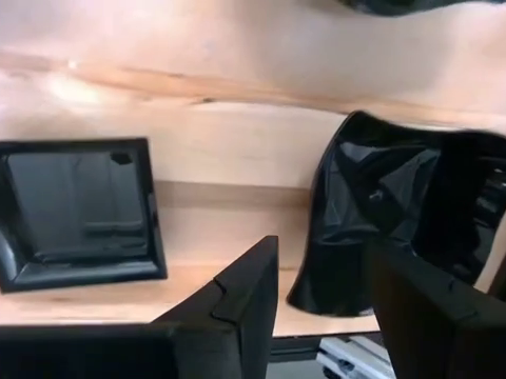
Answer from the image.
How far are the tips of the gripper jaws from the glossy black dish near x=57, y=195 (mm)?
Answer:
105
